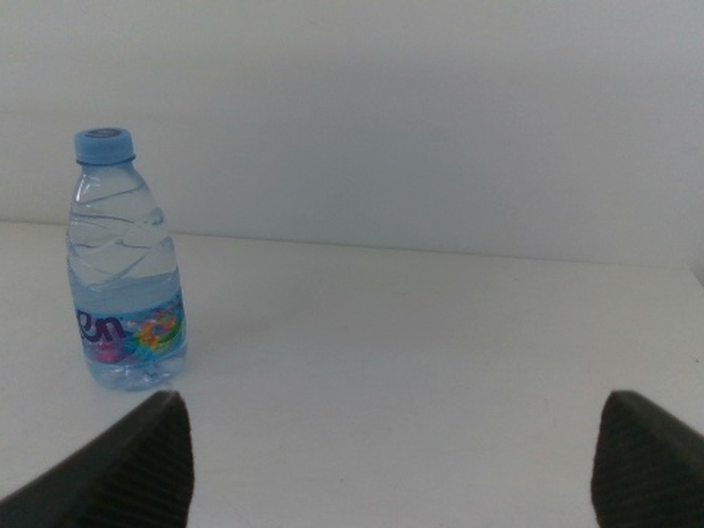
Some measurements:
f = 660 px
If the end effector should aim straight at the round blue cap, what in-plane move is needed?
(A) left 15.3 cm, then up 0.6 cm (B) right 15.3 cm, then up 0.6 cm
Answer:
(A) left 15.3 cm, then up 0.6 cm
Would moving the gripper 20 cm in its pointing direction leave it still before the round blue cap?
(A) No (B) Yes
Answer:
(B) Yes
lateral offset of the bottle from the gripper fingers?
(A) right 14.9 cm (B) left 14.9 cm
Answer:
(B) left 14.9 cm
